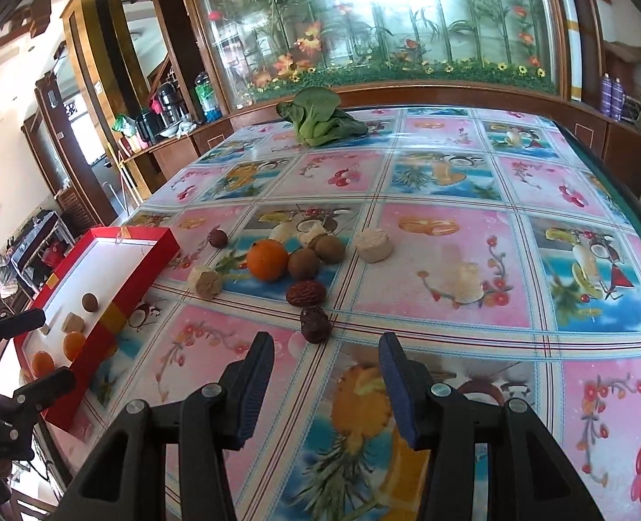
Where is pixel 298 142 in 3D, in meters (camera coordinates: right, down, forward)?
(-0.040, -0.217, 0.467)

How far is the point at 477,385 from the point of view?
11.7cm

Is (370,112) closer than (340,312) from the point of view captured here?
No

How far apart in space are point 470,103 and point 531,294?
1.18 m

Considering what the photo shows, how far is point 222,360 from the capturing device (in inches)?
6.58

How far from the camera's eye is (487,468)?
8.2cm

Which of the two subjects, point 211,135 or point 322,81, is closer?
point 322,81

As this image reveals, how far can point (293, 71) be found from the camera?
110.3 centimetres

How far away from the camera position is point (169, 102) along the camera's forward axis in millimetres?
1407

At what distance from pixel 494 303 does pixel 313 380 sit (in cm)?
12.6

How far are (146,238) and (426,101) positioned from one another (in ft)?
3.90

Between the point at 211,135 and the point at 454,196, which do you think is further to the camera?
the point at 211,135

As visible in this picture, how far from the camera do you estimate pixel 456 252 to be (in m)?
0.19

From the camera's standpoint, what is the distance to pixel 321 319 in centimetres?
16.0

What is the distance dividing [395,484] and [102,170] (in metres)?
4.77

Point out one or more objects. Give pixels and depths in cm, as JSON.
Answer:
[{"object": "glossy fruit-print tablecloth", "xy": [439, 252], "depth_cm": 19.5}, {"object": "wrinkled dark date", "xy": [314, 324], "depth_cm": 15.6}]

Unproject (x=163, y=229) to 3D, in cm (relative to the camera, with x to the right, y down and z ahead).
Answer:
(-18.2, -3.7, 27.6)

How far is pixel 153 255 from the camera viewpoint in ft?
0.83
